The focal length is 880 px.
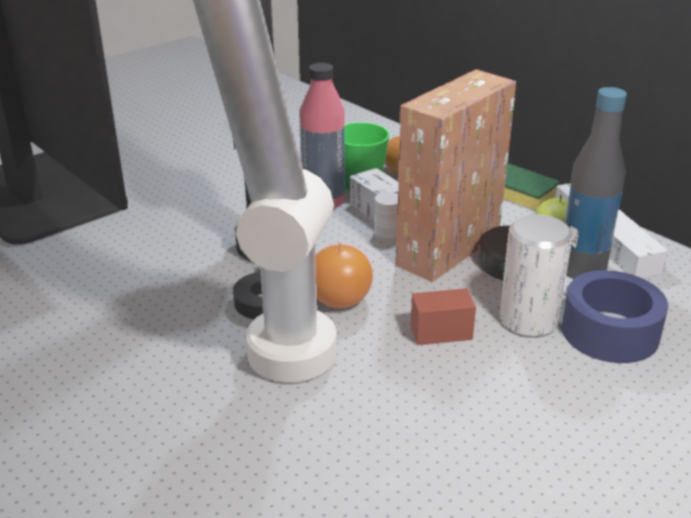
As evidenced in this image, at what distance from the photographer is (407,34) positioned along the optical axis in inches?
68.96

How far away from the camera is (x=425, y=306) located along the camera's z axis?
3.078 feet

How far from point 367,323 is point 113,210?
1.356 ft

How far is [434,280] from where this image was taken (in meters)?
1.055

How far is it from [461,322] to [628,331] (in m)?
0.174

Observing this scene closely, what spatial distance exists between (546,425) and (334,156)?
0.483 metres

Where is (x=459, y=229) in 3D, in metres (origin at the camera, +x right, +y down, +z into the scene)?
(0.137, -0.036, 1.057)

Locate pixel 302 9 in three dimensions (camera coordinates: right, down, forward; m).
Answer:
(-0.094, -0.554, 1.965)

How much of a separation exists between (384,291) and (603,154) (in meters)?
0.295

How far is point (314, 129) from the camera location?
3.740ft

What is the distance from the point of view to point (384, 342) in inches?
37.70

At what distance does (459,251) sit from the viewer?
107.7 centimetres

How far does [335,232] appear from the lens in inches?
45.38

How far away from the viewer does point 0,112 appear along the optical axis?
3.720 feet

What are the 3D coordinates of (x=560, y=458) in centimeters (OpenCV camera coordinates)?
(19.9, 18.5, 80.9)

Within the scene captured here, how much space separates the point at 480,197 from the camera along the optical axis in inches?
42.08

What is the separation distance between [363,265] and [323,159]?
23.2 cm

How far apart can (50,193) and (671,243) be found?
0.833 m
